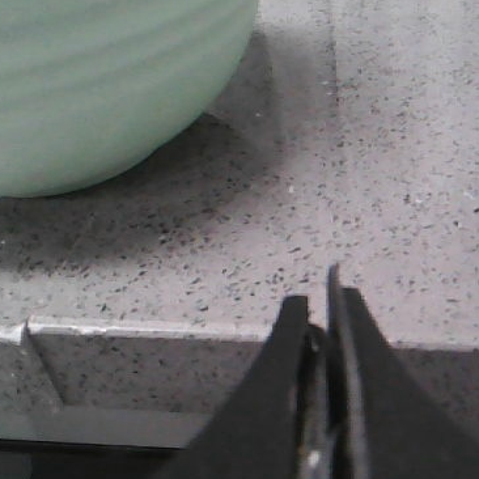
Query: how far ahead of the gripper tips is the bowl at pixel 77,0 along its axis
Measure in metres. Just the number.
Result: 0.067
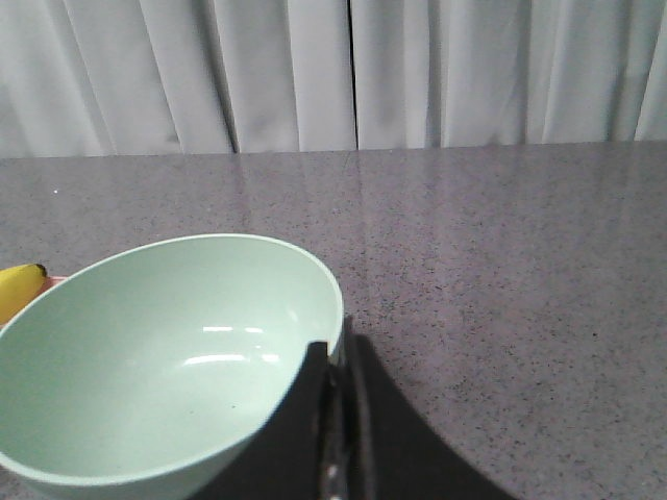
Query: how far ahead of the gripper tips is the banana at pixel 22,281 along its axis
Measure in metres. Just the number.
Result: 0.307
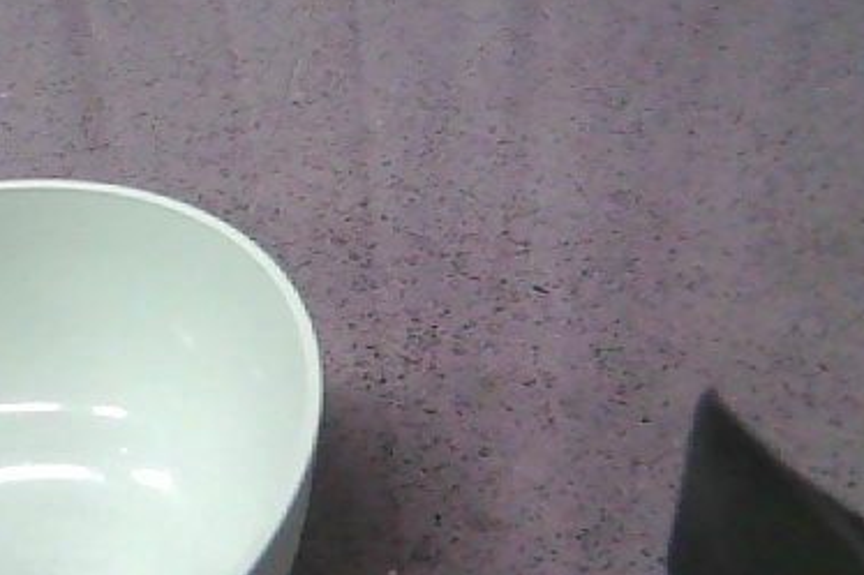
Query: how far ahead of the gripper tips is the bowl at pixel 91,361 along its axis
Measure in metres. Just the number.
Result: 0.226
